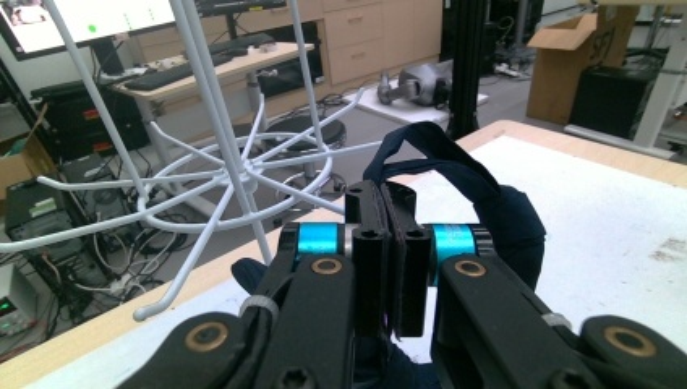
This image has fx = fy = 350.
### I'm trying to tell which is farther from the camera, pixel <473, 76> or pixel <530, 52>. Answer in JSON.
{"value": "pixel <530, 52>"}

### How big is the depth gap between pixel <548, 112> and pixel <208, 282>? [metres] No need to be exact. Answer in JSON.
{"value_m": 1.7}

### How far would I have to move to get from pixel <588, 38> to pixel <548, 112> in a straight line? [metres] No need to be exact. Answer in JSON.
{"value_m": 0.4}

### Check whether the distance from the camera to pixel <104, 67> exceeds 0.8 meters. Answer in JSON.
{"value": true}

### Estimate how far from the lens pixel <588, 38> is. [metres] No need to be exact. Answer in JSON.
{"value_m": 1.9}

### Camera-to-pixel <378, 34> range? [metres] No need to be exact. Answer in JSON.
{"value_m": 3.0}

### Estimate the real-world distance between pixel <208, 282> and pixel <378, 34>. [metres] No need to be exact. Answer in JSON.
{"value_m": 3.0}

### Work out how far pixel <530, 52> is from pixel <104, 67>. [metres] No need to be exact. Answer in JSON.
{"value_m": 3.4}

